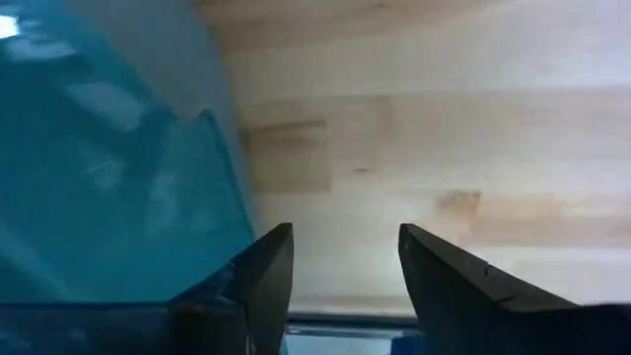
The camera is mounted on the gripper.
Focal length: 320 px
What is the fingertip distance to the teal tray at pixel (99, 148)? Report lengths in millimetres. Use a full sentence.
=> The teal tray at pixel (99, 148) is located 111 mm from the end effector's fingertips.
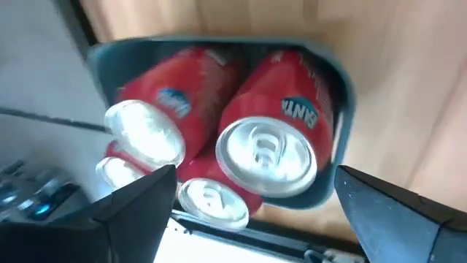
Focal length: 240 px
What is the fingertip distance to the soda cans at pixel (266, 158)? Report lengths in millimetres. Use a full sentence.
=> The soda cans at pixel (266, 158) is located 21 mm from the end effector's fingertips.
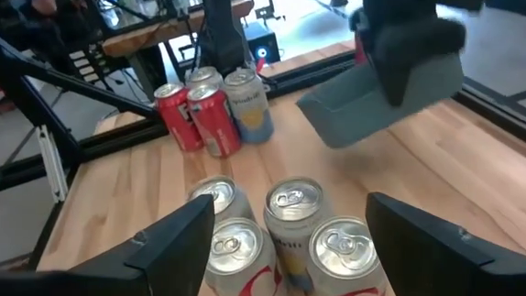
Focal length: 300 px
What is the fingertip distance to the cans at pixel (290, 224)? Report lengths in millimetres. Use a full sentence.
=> The cans at pixel (290, 224) is located 140 mm from the end effector's fingertips.
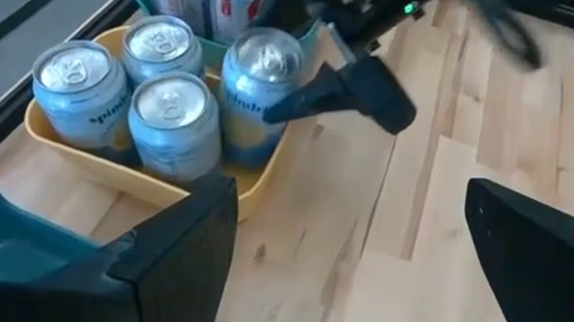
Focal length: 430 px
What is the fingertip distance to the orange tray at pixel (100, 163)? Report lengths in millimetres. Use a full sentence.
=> The orange tray at pixel (100, 163) is located 272 mm from the end effector's fingertips.
